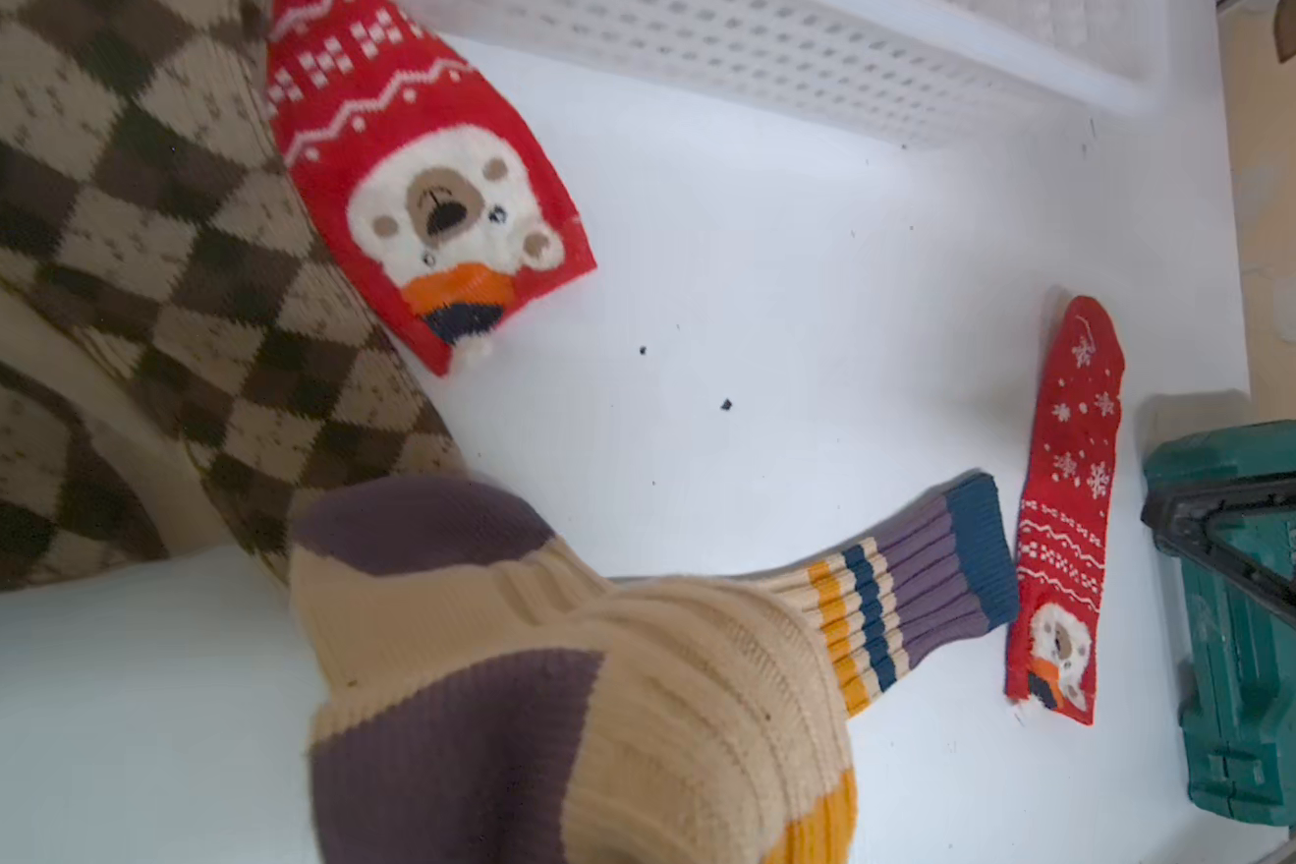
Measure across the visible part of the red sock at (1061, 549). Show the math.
Actual span: about 23.2 cm
Edge pixels: (1047, 705), (1085, 297)
Span in pixels = sqrt((1085 - 1047)^2 + (705 - 297)^2) = 410 px
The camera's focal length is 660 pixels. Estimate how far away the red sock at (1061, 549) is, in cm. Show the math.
Distance from the camera = focal length * actual span / span in pixels = 660 * 23.2 / 410 = 37.3 cm
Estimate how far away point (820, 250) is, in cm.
31.2
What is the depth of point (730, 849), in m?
0.08
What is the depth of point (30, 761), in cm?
16.3
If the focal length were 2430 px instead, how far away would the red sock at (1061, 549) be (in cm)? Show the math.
Distance from the camera = focal length * actual span / span in pixels = 2430 * 23.2 / 410 = 137.5 cm
